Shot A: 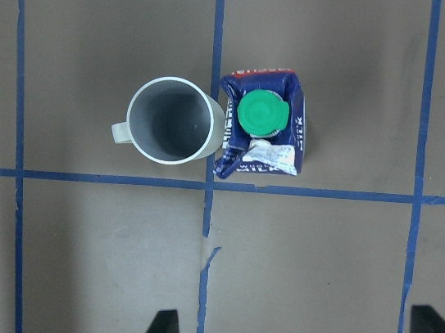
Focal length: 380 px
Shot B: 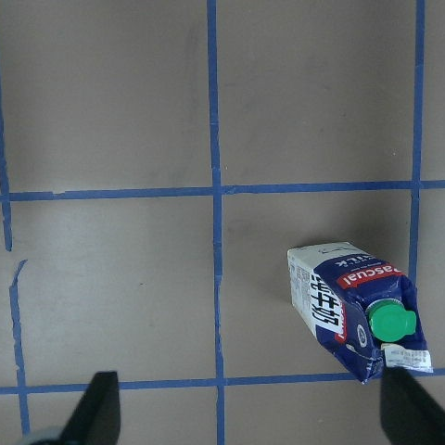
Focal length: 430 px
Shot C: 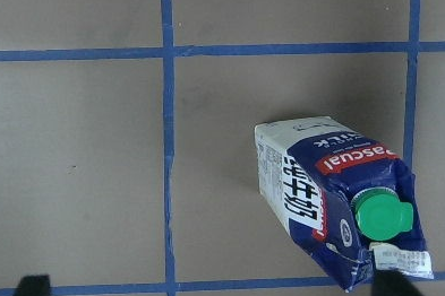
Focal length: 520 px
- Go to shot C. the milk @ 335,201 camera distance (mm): 348
